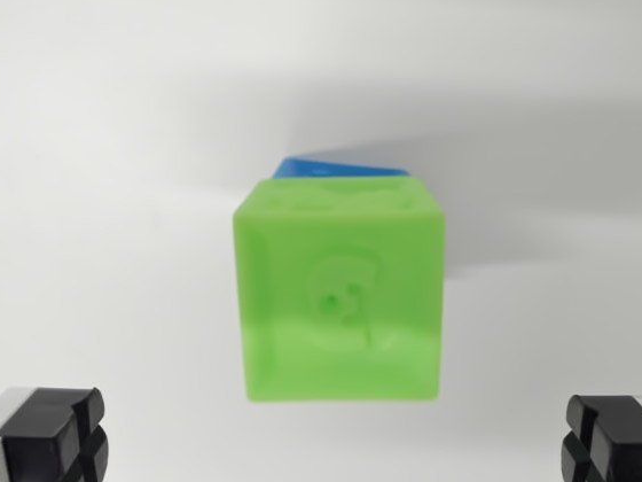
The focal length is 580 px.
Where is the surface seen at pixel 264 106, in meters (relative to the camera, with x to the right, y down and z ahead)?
(-0.024, -0.056, 0.246)

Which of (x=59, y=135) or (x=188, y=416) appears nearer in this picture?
(x=59, y=135)

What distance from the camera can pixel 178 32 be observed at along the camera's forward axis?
0.240 meters

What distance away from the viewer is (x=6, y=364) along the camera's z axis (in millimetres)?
285

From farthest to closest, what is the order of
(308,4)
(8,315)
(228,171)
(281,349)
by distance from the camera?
1. (8,315)
2. (228,171)
3. (308,4)
4. (281,349)

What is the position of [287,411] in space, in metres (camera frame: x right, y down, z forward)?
(-0.017, 0.084, 0.285)

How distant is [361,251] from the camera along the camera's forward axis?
15.2 cm

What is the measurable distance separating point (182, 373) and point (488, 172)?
171 millimetres

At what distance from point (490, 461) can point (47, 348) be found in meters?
0.222

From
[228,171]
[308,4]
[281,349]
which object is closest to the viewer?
[281,349]

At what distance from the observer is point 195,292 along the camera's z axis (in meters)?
0.270

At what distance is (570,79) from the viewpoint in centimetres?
23.6

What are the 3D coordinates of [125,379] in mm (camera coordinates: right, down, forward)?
(-94, 67, 284)

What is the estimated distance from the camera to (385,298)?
0.156 m

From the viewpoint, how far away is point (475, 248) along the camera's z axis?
0.257 m

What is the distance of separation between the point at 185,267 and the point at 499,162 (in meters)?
0.147

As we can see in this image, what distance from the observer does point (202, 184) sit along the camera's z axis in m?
0.256

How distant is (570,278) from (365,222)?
15.0 cm

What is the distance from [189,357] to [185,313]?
0.022m

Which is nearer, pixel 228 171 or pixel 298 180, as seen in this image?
pixel 298 180

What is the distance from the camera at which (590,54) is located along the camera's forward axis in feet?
0.765

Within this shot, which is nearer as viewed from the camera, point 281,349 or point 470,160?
point 281,349

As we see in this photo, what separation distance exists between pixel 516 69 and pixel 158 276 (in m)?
0.179
